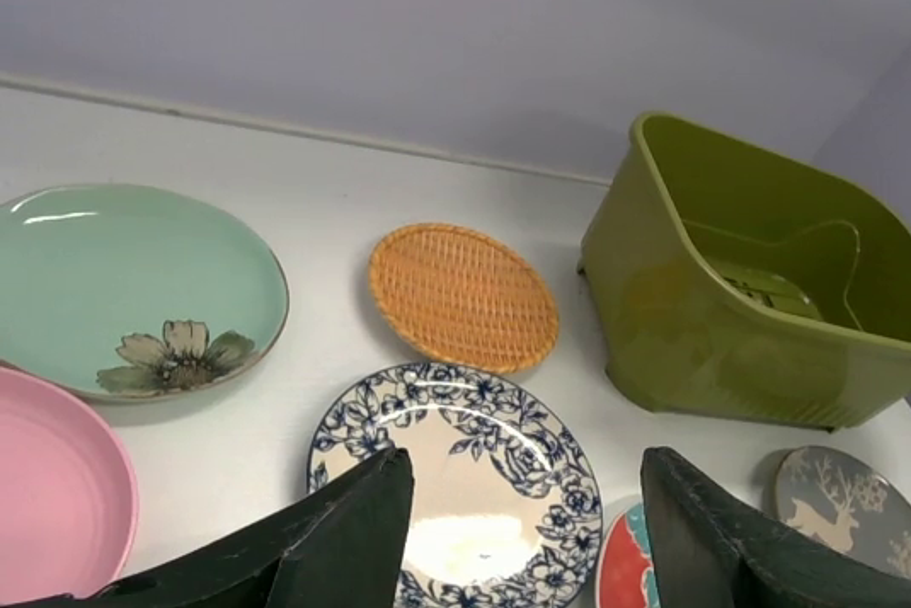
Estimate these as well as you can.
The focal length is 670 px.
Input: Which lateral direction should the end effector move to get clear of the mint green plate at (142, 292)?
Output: Right
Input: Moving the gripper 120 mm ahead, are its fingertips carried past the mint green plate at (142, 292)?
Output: No
